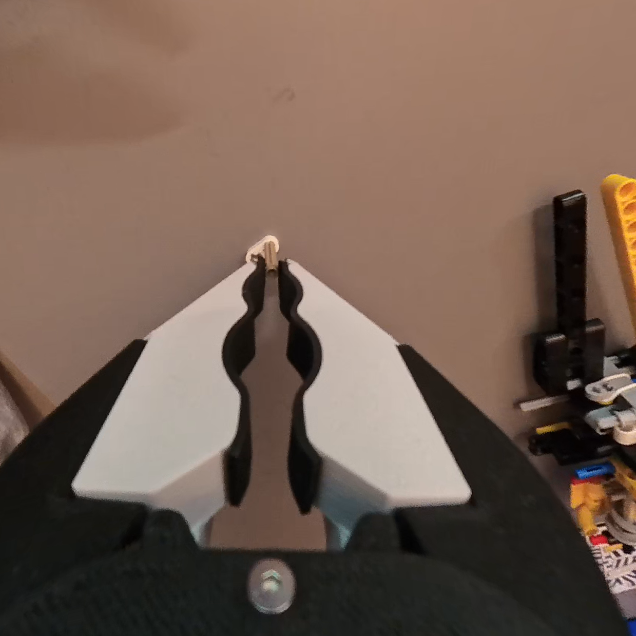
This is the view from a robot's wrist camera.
1. Is the part-built lego model seen at [629, 415] nearer than 20 inches to the camera or not?
(a) Yes (b) No
(a) Yes
2. Is pixel [329, 446] nearer than 1 inch to the camera or not?
(a) No (b) Yes
(a) No
3. Is pixel [222, 139] nearer than 14 inches to the camera or not?
(a) Yes (b) No
(a) Yes
4. Is pixel [322, 397] nearer than 1.5 inches to the camera or not?
(a) No (b) Yes
(a) No
5. Is pixel [350, 289] nearer than 15 inches to the camera or not?
(a) No (b) Yes
(b) Yes
